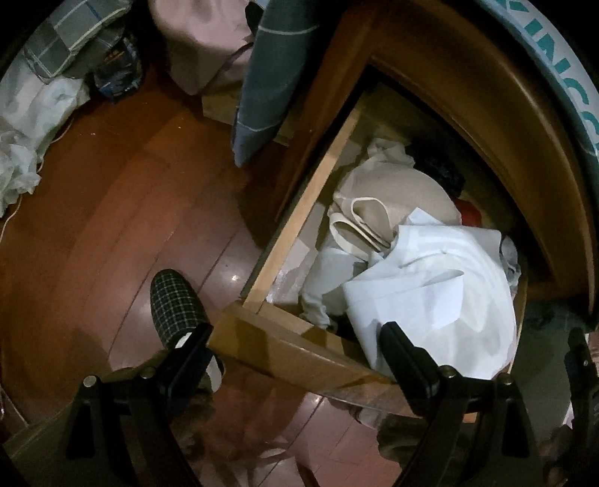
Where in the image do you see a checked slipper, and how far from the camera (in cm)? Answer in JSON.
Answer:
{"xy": [174, 304], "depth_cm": 36.4}

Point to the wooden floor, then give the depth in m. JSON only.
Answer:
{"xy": [112, 224], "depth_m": 0.407}

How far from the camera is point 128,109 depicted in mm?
451

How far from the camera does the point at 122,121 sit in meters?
0.44

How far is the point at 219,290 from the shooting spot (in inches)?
17.66

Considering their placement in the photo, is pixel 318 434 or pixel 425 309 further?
pixel 318 434

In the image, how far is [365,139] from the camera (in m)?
0.26

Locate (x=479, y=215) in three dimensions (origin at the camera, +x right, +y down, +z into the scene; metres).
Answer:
(0.246, -0.058, 0.232)

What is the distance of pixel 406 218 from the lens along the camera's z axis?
0.18 meters

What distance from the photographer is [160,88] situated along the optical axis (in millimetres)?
483

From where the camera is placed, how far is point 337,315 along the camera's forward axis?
0.549 feet

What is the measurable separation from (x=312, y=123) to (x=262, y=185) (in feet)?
1.06

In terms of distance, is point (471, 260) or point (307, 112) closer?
point (471, 260)

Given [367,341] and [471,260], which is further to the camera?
[471,260]

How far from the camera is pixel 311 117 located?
0.631ft

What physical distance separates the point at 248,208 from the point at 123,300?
0.35 m

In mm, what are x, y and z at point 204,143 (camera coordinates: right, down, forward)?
(-227, -284, 489)

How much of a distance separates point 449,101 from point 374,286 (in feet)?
0.47

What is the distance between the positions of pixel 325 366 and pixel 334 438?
54.0 centimetres
